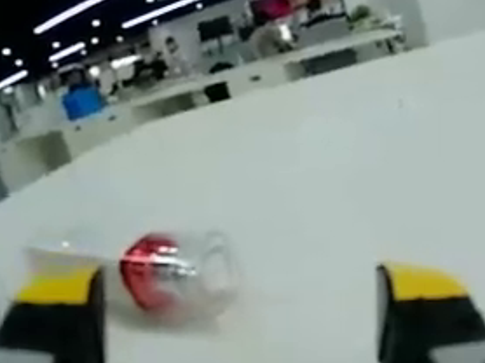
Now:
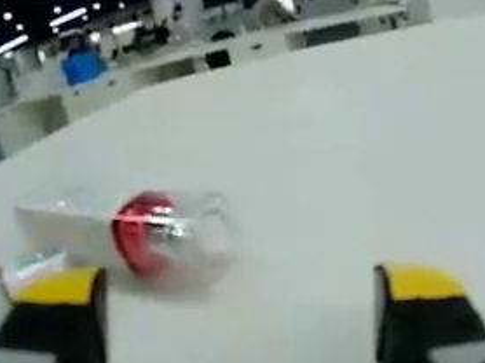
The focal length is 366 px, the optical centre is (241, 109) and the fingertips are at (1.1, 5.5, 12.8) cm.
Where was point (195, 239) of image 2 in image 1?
[199, 277]
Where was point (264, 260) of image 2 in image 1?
[268, 292]
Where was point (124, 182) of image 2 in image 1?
[129, 221]
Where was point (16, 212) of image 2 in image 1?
[24, 251]
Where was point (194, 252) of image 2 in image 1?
[198, 289]
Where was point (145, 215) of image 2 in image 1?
[151, 255]
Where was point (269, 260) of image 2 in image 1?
[273, 292]
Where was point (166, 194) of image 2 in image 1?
[171, 235]
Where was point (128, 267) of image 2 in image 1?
[136, 305]
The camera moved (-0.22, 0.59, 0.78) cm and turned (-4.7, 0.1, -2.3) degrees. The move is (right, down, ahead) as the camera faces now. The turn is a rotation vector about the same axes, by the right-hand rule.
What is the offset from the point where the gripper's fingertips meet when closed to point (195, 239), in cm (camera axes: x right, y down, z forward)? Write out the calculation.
Same point in image 1: (199, 277)
Lens distortion: too large to triangulate
Depth by eye ≈ 15.8 cm
Right of the camera ≈ -2.1 cm
Down from the camera ≈ 5.9 cm
Offset = (right, down, depth) − fingertips = (-2.1, 5.9, 15.8) − (1.1, 5.5, 12.8) = (-3.2, 0.4, 3.0) cm
Between the fingers? no
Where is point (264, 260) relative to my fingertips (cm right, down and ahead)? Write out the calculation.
Same point in image 1: (268, 292)
Lens distortion: too large to triangulate
Depth by eye ≈ 16.9 cm
Right of the camera ≈ 1.1 cm
Down from the camera ≈ 7.5 cm
Offset = (right, down, depth) − fingertips = (1.1, 7.5, 16.9) − (1.1, 5.5, 12.8) = (0.0, 2.0, 4.1) cm
Between the fingers? no
